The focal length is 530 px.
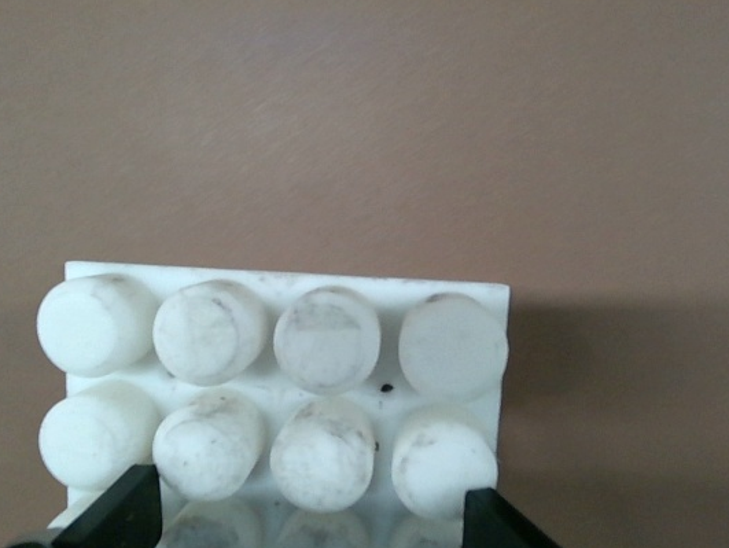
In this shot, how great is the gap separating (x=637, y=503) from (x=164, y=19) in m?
0.20

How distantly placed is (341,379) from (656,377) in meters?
0.10

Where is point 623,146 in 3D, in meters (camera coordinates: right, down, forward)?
(0.074, -0.036, 0.151)

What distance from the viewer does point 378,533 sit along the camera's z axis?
14.6 centimetres

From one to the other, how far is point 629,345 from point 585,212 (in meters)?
0.04

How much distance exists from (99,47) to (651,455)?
206mm

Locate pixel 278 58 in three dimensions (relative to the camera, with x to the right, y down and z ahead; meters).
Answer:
(-0.025, -0.063, 0.157)

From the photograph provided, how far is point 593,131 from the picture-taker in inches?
5.97

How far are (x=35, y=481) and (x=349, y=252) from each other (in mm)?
129

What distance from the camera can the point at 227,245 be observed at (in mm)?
161

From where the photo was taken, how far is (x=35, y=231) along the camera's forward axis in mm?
165

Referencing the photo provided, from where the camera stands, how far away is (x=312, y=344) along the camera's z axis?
0.13 metres

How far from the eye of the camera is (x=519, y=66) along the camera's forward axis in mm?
152

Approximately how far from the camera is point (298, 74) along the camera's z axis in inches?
6.16

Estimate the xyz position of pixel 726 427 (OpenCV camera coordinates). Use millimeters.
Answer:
(106, 45, 154)

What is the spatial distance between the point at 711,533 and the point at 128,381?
17.6cm

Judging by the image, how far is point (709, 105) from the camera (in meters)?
0.15

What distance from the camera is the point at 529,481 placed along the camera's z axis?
0.522 ft
